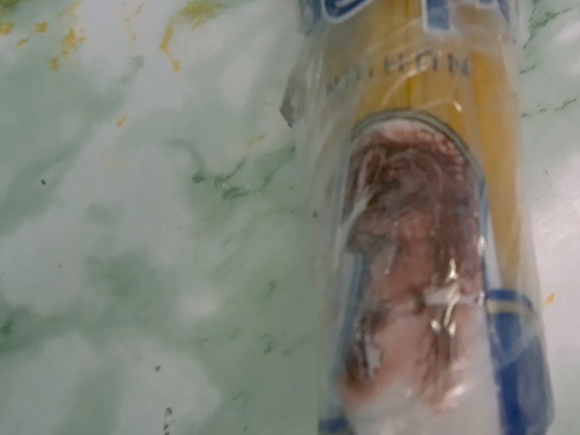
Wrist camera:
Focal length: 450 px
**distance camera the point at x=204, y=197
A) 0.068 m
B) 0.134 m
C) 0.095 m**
B

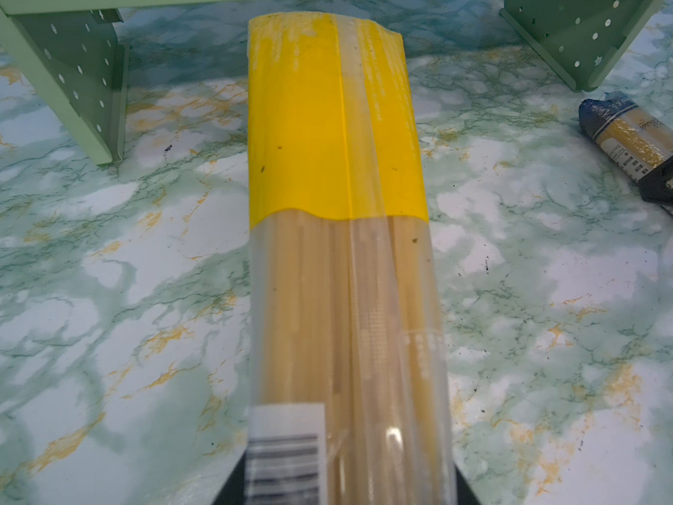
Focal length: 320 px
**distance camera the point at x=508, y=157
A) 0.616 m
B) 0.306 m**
B

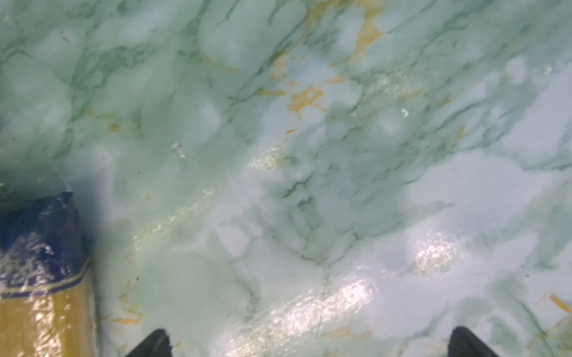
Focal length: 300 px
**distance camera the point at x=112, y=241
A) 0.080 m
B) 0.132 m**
B

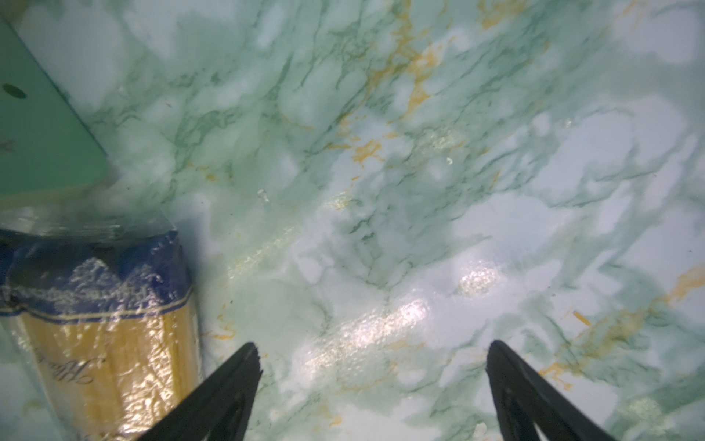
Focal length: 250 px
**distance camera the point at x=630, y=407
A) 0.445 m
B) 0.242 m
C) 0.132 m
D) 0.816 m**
C

